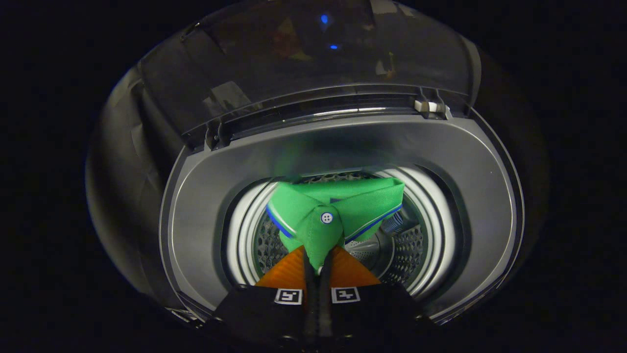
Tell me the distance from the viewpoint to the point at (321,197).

approx. 14 cm

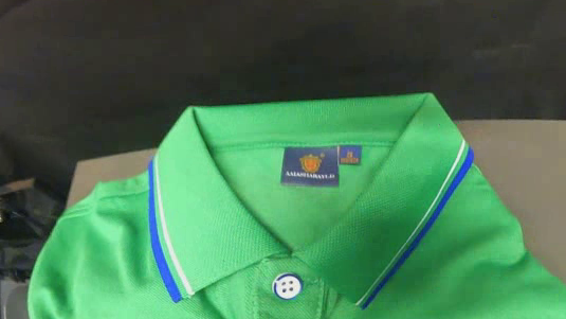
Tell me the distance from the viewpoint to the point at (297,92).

approx. 71 cm

